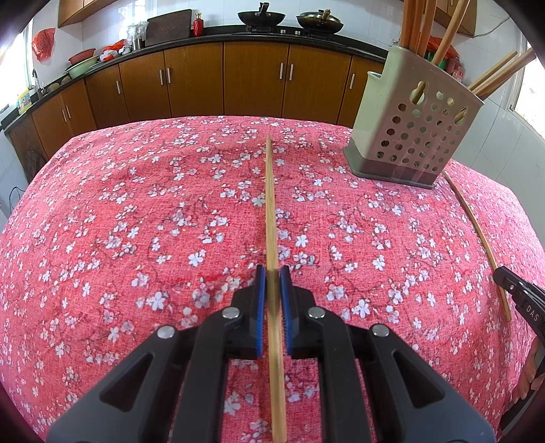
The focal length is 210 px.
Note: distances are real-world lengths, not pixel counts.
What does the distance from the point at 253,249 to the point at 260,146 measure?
0.435 feet

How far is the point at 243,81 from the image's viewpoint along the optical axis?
107.1 cm

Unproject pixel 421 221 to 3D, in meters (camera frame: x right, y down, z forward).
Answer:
(0.154, -0.001, 0.175)

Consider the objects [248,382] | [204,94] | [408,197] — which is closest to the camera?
[248,382]

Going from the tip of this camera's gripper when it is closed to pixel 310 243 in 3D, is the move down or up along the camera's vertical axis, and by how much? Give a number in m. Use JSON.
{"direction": "up", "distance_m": 0.019}

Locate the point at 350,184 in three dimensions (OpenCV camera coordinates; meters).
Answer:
(0.080, -0.038, 0.199)

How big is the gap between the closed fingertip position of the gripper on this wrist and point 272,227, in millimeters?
34

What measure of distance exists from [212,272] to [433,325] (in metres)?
0.168

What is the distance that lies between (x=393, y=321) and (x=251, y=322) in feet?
0.340

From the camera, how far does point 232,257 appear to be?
137 mm

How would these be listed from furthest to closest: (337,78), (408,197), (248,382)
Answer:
(337,78)
(408,197)
(248,382)

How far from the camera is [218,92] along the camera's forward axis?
1119 mm

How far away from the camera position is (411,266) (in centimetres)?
14.1

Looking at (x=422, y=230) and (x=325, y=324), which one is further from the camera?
(x=422, y=230)

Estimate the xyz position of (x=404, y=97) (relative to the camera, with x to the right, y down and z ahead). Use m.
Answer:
(0.119, -0.111, 0.133)

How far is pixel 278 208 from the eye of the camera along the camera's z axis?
16.8 centimetres

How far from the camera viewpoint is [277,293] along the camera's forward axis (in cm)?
10.7

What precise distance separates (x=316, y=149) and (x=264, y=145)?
0.062 metres

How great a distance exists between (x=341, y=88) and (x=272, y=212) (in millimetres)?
1337

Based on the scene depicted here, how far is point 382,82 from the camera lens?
0.451 feet

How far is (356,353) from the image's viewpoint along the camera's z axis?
0.062m

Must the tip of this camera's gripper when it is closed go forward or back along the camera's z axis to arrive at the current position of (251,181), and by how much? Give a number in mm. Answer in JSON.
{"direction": "forward", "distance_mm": 56}

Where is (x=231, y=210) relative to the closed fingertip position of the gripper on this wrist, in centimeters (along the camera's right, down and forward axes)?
(-3.1, -4.4, 3.2)

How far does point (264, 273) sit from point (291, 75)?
1.316 meters

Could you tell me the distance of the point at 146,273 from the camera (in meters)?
0.122

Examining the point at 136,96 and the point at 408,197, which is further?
the point at 136,96

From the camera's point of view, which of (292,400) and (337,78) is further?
(337,78)
